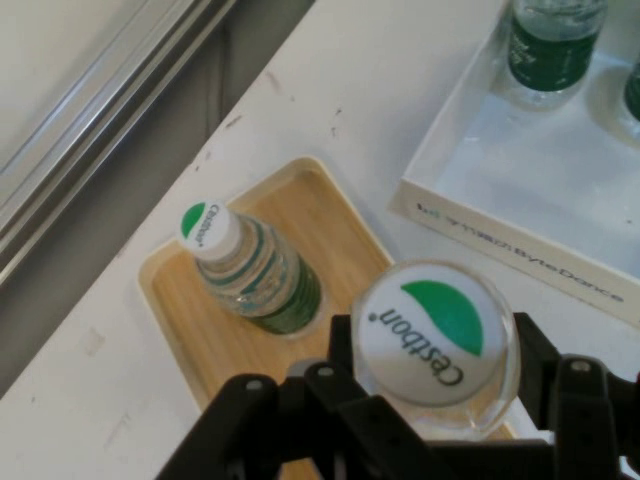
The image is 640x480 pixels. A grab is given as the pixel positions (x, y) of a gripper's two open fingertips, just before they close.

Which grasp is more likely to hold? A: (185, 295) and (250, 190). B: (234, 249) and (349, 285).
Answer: A

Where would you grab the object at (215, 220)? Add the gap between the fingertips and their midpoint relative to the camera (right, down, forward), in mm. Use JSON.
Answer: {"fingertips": [[171, 299], [286, 206]], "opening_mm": 83, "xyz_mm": [-51, 8, 342]}

